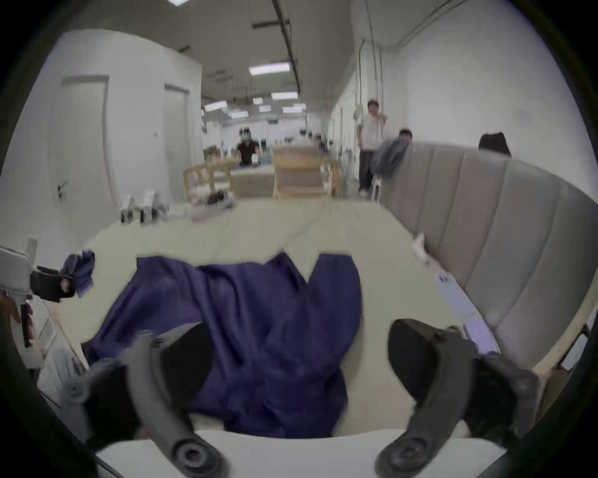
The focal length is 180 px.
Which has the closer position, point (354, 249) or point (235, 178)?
point (354, 249)

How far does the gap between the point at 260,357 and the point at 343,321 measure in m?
0.161

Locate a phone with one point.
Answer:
(478, 336)

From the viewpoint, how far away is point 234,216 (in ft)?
2.702

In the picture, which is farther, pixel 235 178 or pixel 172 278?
pixel 235 178

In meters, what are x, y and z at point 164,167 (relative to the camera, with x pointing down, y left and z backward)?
(-1.212, 2.263, -2.251)

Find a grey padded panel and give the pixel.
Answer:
(485, 242)

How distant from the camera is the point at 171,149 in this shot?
7.785 feet

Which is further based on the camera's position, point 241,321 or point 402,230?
point 402,230

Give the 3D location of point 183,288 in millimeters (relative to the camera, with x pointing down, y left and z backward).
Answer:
(115, 273, -351)

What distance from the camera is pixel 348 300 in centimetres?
35.1

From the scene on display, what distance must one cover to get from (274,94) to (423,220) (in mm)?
8082

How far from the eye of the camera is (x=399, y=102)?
241.3cm

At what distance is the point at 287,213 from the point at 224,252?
1.308ft

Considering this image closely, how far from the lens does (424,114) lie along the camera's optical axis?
182.0cm

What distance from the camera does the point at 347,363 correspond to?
24.9 cm

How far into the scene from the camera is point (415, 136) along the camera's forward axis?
2.231 metres

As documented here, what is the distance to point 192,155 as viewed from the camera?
2.994 m

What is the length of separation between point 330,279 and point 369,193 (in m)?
2.928
